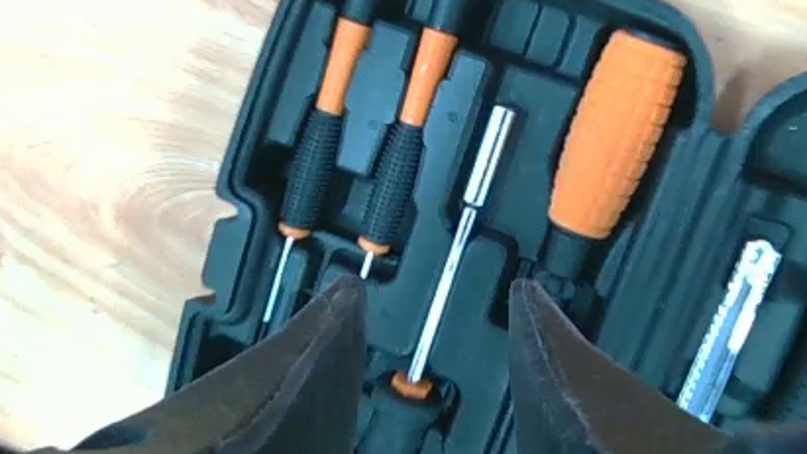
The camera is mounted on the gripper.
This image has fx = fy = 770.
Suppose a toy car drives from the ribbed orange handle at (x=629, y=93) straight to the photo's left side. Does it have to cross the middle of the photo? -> Yes
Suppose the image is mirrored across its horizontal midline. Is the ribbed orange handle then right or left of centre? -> Right
